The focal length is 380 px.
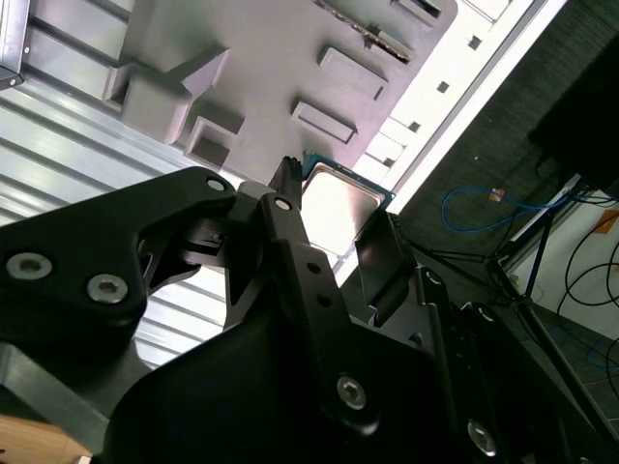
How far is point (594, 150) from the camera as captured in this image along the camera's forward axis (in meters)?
0.987

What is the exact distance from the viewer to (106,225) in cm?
7.8

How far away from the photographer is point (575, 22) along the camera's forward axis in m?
1.026

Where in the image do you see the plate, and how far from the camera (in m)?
(272,68), 0.310 m

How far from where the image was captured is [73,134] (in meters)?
0.348

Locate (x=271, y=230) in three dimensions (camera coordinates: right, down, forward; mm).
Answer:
(-10, 0, 101)

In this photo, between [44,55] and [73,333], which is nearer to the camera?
[73,333]

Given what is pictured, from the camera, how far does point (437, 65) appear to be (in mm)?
315

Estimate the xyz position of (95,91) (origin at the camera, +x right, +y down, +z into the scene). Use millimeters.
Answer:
(-184, -120, 327)

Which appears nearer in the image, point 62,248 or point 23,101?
point 62,248

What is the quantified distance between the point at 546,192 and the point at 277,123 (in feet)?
4.244

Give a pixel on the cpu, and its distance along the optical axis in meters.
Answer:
(340, 198), 0.160 meters

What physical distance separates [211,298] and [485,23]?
15.17 inches

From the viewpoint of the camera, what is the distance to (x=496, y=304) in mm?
1575

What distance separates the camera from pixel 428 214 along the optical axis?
4.475ft

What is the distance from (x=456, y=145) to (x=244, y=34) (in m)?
1.075

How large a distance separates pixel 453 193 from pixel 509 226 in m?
0.266

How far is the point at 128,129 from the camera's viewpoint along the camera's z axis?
0.345 meters
